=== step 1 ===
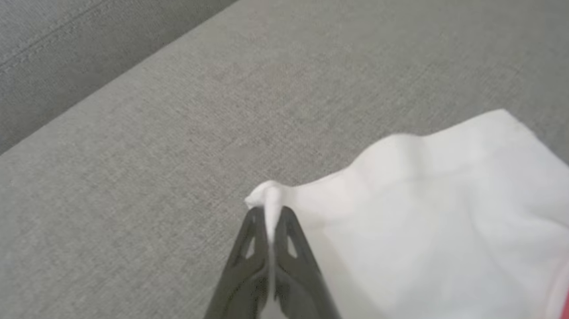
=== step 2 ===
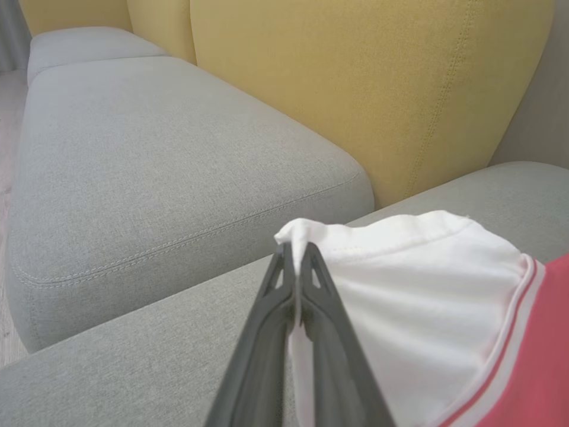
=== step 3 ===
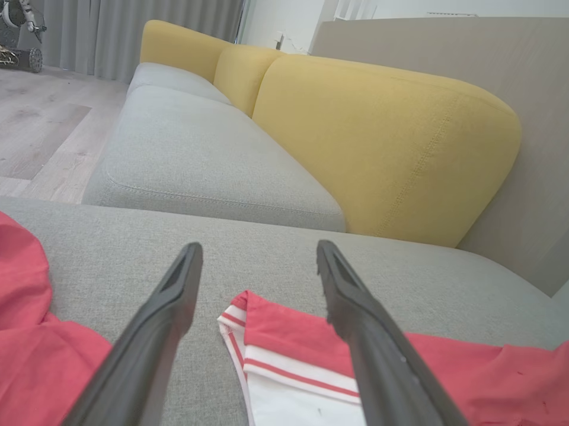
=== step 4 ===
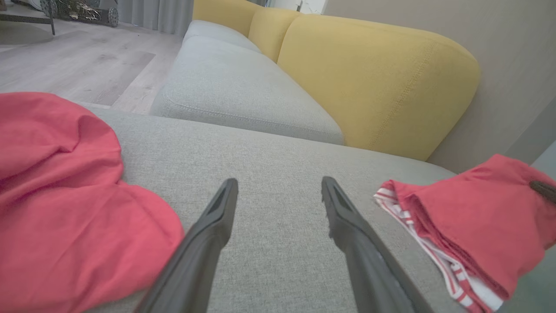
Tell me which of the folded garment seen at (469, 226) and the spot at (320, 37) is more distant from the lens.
The spot at (320, 37)

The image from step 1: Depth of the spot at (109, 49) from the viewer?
26.3 centimetres

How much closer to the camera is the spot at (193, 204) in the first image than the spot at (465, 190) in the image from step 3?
56.5 centimetres

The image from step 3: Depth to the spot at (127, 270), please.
24.7 centimetres

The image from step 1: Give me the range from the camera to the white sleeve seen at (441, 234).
10.1 centimetres

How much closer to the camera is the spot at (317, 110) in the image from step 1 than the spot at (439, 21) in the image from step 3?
84.9 centimetres

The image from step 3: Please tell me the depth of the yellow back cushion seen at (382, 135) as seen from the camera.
70.6 centimetres

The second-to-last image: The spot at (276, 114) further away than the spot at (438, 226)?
Yes

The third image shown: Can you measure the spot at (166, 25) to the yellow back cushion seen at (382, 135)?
245.9 centimetres

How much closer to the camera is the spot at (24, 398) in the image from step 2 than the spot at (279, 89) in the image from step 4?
53.2 centimetres

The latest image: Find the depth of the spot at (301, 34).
115.5 centimetres

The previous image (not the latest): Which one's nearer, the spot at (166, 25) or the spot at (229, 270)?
The spot at (229, 270)

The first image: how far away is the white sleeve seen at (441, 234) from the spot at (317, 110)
7.1 centimetres

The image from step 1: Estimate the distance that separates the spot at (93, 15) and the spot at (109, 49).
2.6 centimetres

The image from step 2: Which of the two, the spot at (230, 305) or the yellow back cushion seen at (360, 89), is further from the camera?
The yellow back cushion seen at (360, 89)

